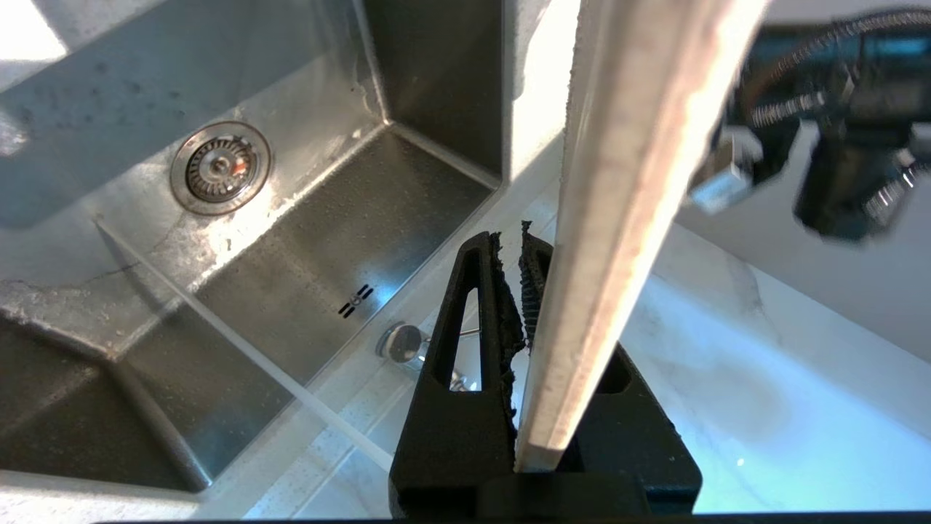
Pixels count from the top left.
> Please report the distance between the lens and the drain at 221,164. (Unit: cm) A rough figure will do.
52 cm.
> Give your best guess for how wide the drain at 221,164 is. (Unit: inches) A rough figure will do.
5 in.
